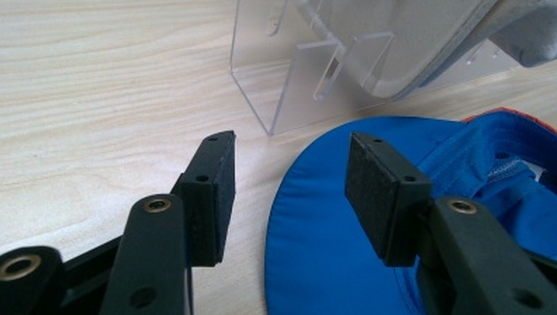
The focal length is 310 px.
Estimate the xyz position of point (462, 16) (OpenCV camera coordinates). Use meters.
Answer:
(0.068, -0.053, 0.114)

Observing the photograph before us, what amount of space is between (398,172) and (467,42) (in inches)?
2.68

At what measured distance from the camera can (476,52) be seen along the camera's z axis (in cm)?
24.9

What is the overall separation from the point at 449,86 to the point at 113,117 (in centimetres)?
27.9

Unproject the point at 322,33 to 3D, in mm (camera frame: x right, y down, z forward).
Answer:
(32, -90, 219)

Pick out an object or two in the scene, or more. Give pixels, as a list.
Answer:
- clear plastic stand [283,87]

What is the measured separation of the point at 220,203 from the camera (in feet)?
0.268

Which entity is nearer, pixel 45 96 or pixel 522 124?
pixel 45 96

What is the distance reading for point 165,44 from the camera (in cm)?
22.6

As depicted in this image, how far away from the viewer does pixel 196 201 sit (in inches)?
3.05

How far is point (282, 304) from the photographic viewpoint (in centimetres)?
13.8

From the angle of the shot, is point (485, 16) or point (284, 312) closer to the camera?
point (485, 16)

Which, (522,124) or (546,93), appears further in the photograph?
(546,93)

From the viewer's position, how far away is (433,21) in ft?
0.459

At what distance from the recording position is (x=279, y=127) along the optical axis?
0.635 feet

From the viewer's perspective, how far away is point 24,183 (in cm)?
14.3

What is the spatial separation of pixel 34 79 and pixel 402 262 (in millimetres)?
219

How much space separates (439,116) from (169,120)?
0.691ft
